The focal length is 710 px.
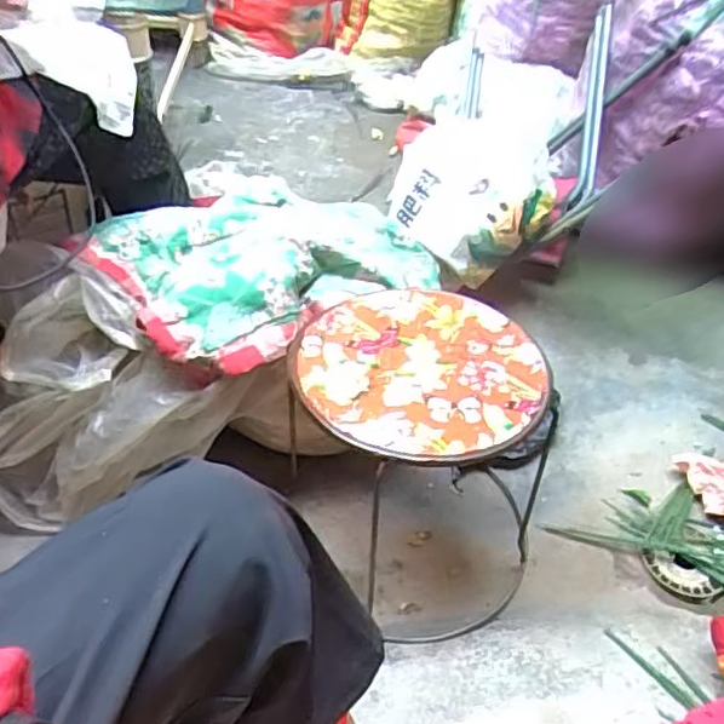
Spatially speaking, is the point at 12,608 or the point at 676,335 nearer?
the point at 12,608

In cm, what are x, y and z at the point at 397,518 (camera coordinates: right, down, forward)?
(4.9, 21.7, 97.9)

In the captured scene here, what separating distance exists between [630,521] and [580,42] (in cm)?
99.5

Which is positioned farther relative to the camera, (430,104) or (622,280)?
(430,104)

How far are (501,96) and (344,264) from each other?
28.42 inches

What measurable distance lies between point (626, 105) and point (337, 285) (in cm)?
68.9

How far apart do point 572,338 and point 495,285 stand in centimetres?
18.1

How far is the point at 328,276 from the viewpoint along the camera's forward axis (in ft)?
3.020

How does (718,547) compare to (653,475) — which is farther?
(653,475)

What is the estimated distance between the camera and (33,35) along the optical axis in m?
1.007

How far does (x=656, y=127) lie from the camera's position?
1222 mm

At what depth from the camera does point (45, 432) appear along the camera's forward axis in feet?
3.005

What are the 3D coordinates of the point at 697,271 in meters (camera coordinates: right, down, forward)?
(0.687, -0.185, 1.447)

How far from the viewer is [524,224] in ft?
3.862

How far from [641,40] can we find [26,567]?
122.7 centimetres

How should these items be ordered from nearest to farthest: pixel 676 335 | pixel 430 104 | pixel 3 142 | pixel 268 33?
1. pixel 3 142
2. pixel 676 335
3. pixel 430 104
4. pixel 268 33

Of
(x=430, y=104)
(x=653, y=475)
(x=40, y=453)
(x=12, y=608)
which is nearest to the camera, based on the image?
(x=12, y=608)

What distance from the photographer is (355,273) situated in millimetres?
926

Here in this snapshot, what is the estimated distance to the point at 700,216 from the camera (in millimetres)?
1401

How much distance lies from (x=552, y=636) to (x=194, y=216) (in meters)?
0.746

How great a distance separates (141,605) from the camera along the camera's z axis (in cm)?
33.4

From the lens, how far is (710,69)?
111.7 cm

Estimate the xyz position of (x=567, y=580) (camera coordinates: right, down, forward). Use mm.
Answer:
(270, 288, 930)
